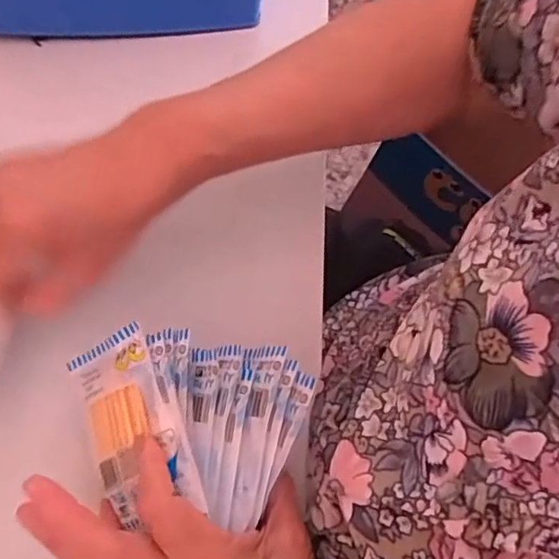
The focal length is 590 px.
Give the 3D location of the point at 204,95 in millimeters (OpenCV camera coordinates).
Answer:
(-43, -96, 314)

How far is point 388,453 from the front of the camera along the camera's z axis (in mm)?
283

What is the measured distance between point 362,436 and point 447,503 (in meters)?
0.057

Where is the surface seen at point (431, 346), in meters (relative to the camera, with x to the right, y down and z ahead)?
(0.067, 0.033, 0.287)

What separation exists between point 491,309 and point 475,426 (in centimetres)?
4.8

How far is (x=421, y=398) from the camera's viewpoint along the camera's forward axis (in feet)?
0.922

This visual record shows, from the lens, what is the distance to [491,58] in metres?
0.321

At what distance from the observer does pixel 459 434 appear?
26.0cm

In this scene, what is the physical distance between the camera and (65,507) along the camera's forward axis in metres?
0.242

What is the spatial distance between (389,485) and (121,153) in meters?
0.199

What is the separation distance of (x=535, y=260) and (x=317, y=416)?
0.157m

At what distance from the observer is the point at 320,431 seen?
34.5cm

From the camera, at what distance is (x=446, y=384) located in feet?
0.869

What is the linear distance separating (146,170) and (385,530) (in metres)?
0.202

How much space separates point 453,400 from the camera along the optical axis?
0.855 feet

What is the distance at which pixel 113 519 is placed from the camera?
30.4cm

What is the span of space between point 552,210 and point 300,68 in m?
0.151

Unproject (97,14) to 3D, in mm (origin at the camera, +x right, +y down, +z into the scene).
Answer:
(-133, -188, 415)
